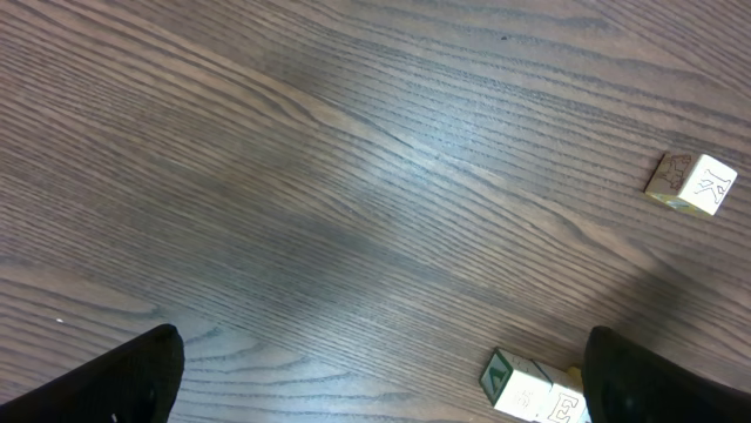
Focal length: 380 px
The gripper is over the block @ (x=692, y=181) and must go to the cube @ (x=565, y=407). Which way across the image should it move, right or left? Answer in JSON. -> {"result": "left"}
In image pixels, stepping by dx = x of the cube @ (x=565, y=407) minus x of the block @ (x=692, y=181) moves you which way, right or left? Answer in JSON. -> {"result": "left"}
